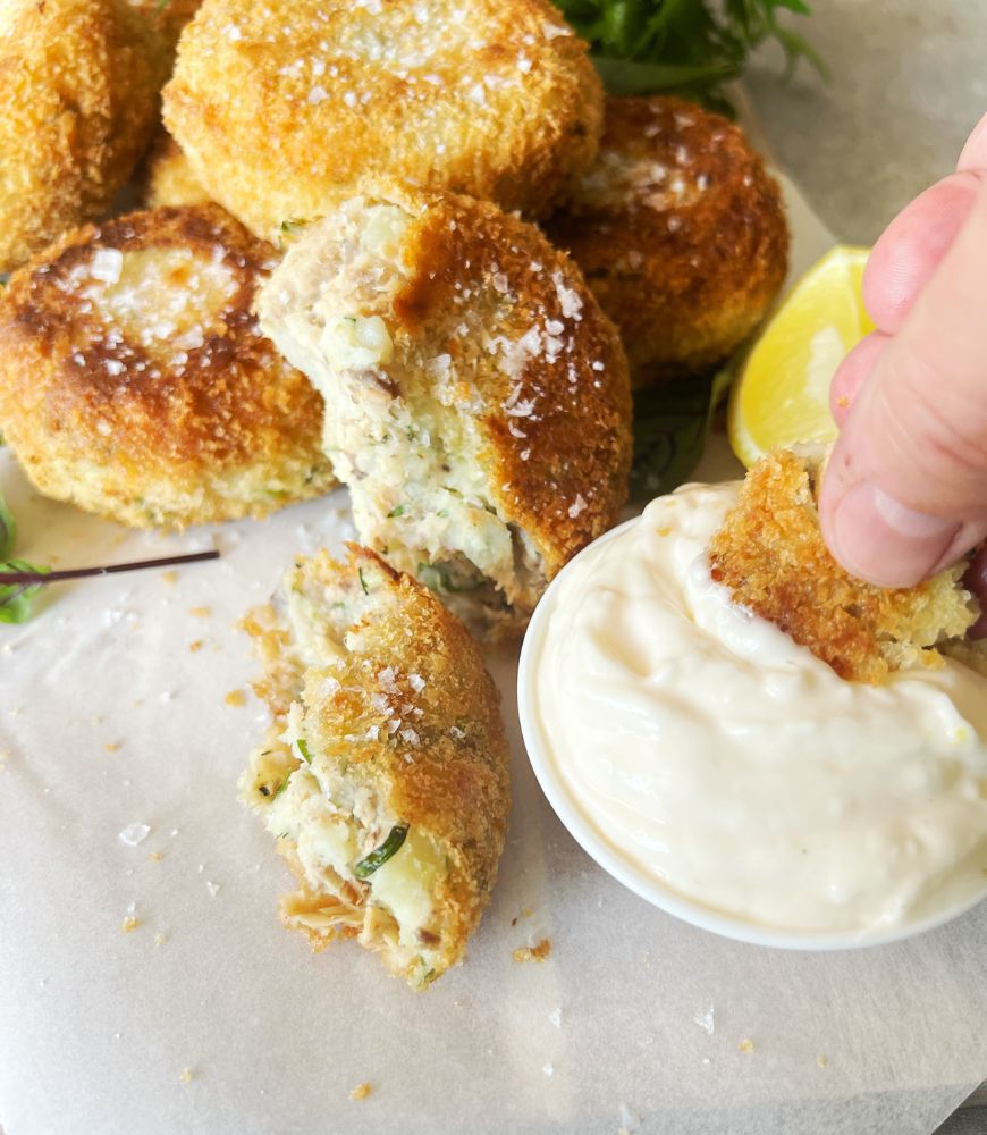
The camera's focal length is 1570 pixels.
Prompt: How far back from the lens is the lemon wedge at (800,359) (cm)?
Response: 25.9 centimetres

